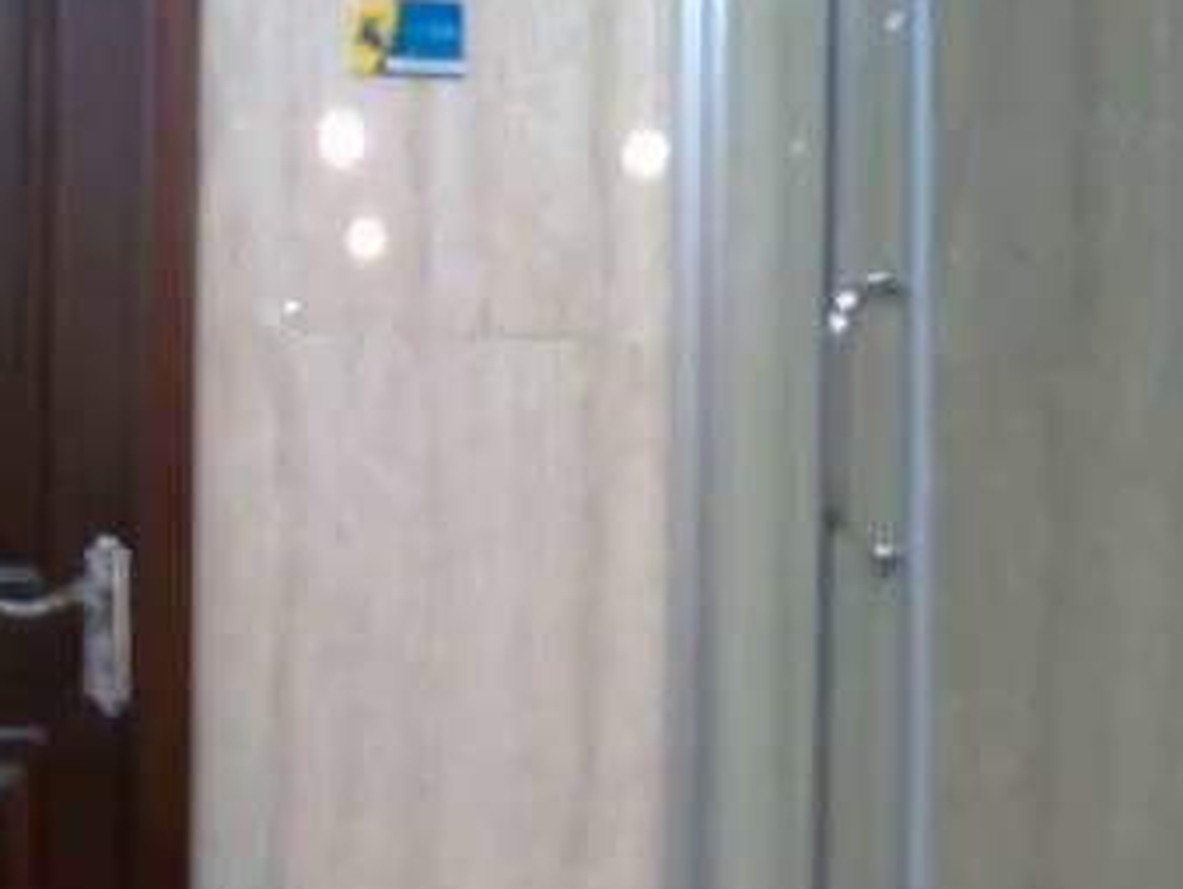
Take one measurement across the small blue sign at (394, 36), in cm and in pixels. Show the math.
Physical size ≈ 11.5 cm
Edge pixels: (355, 36), (463, 36)
Apparent size = 463 − 355 = 108 px
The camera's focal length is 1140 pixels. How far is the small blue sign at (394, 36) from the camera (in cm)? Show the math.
Depth = focal length × physical size ÷ apparent size = 1140 × 11.5 ÷ 108 = 121.4 cm
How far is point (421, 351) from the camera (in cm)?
120.8
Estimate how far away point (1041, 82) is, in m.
1.255
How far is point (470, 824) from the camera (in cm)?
121.5
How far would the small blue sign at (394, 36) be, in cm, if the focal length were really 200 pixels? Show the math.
Depth = focal length × physical size ÷ apparent size = 200 × 11.5 ÷ 108 = 21.3 cm
